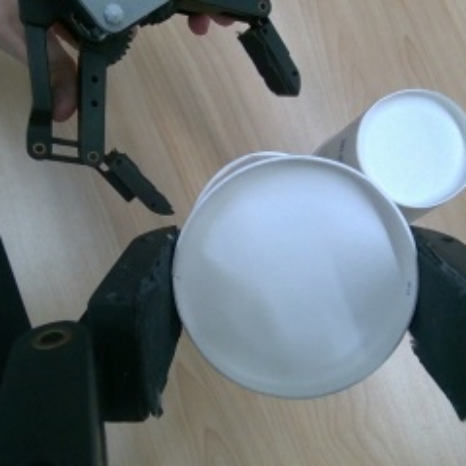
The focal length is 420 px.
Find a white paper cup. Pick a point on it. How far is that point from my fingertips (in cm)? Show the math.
Where the fingertips would meet: at (287, 257), depth ≈ 11.2 cm
White paper cup: at (406, 142), depth ≈ 19.3 cm
Forward = object depth - fingertip depth = 19.3 - 11.2 = 8.1 cm
Right of the fingertips ≈ 6.1 cm
Down from the fingertips ≈ -4.8 cm
Total distance = √(forward² + right² + down²) = √(8.1² + 6.1² + (-4.8)²) = 11.2 cm
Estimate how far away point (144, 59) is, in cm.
36.6
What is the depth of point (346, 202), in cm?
9.2
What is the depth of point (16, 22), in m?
0.183
